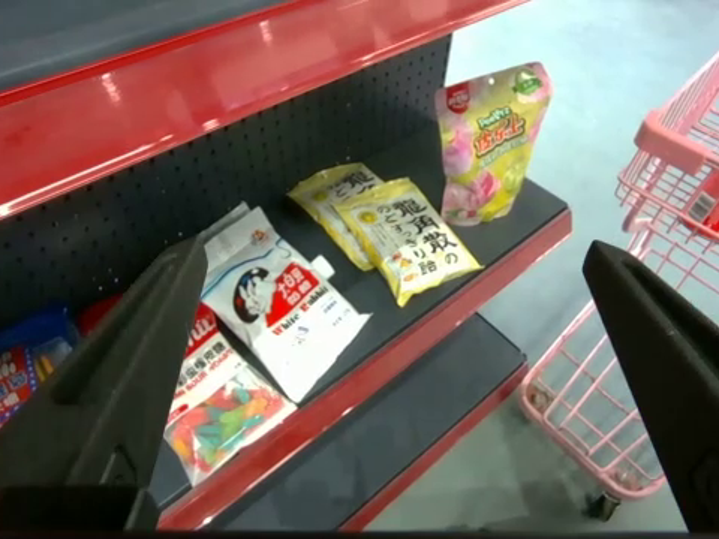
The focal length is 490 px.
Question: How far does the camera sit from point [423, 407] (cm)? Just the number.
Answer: 95.2

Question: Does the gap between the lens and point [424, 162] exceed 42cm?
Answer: yep

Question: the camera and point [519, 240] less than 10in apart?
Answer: nope

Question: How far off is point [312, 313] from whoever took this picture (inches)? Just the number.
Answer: 23.0

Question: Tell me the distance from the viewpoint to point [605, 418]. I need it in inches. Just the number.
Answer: 40.8

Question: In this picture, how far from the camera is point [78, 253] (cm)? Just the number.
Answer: 58.6

